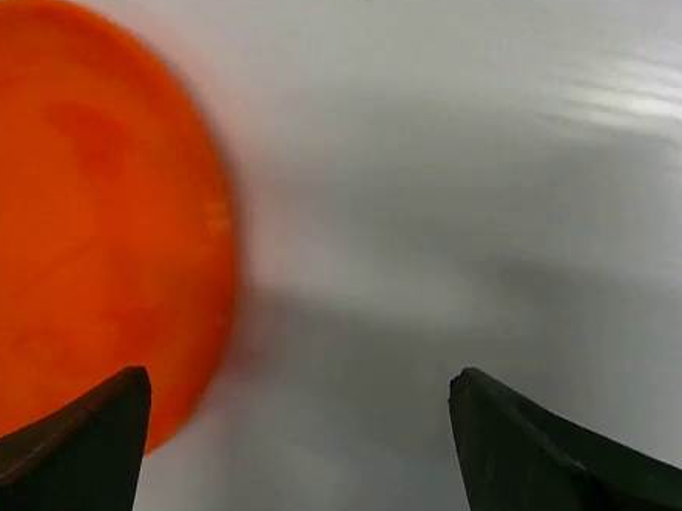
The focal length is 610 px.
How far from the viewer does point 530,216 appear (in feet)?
0.47

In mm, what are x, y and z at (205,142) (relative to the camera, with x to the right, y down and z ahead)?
(-38, -31, 171)

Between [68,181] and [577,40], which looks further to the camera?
[68,181]

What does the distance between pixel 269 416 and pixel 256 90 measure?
9.3 cm

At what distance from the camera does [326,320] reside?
0.17 metres

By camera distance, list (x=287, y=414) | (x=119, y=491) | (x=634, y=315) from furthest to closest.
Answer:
1. (x=287, y=414)
2. (x=634, y=315)
3. (x=119, y=491)

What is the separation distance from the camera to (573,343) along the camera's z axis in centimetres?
14.3

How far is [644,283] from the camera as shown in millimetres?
136

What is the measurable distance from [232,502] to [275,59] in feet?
0.43

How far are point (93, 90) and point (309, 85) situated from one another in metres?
0.07

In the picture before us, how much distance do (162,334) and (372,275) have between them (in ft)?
0.23

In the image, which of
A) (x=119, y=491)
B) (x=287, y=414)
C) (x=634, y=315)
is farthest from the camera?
(x=287, y=414)

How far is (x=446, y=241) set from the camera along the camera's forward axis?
0.15 metres

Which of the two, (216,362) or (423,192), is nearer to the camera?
(423,192)

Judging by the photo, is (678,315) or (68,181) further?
(68,181)

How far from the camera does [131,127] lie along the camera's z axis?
17.9cm

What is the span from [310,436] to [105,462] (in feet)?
0.24

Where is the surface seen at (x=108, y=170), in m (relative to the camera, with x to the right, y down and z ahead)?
(-0.072, -0.026, 0.186)

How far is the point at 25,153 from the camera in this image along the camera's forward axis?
7.78 inches

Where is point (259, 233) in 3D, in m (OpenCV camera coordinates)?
(-0.023, -0.006, 0.171)

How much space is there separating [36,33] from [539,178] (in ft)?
0.50

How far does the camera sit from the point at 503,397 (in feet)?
0.39

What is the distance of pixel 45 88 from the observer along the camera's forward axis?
7.48 inches
